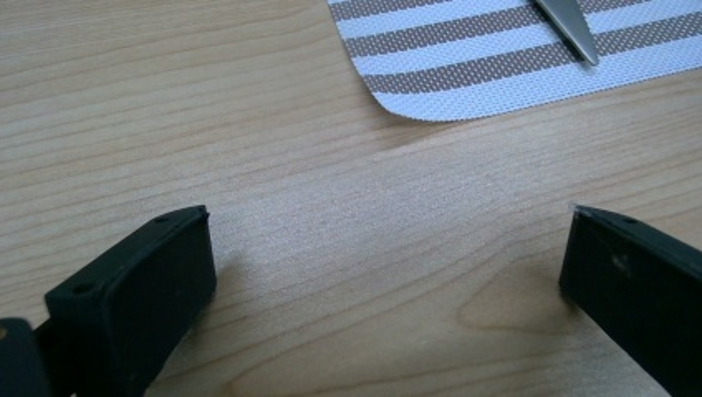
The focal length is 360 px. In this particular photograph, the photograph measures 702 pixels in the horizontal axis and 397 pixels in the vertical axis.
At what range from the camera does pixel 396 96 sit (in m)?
0.121

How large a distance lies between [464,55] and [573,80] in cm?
4.1

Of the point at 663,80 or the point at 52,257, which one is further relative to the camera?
the point at 663,80

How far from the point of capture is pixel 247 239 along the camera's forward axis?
0.341ft

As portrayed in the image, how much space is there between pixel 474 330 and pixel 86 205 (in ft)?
0.386

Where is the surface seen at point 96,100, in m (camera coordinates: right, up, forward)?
(-0.090, 0.035, 0.126)

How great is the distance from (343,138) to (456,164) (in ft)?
0.123

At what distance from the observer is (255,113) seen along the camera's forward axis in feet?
0.405

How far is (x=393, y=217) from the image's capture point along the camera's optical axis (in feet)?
0.351

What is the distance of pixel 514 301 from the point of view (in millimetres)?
96

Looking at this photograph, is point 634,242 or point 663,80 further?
point 663,80

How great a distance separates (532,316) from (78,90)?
16.5 centimetres

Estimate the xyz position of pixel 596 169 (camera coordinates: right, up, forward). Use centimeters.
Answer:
(7.9, 1.0, 11.5)

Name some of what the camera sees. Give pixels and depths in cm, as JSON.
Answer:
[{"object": "striped placemat", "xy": [497, 66], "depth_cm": 13.3}, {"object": "bare desk", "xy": [331, 205], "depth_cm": 10.9}]

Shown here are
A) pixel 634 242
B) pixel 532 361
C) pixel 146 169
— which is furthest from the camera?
pixel 146 169

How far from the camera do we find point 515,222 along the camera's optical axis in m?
0.107

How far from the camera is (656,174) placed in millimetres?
114

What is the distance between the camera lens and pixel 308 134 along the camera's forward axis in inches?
4.72
